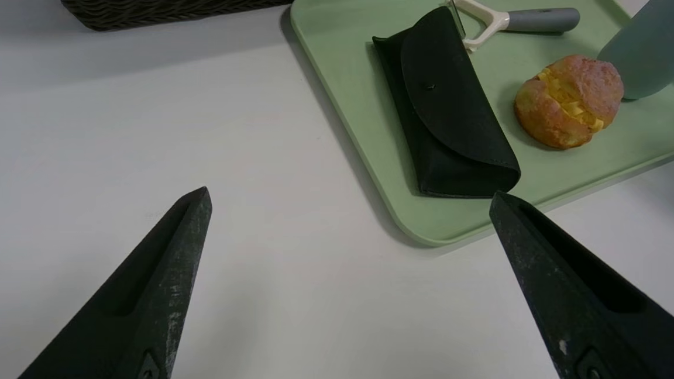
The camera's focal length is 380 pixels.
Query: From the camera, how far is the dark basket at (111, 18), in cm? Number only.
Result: 29.6
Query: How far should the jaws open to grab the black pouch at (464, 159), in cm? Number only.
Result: 6.8
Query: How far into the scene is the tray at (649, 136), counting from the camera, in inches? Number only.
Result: 14.0
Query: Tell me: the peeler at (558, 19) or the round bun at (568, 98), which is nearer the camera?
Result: round bun
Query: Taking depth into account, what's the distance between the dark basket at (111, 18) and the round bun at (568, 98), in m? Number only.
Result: 0.371
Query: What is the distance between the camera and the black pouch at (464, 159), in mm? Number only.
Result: 270
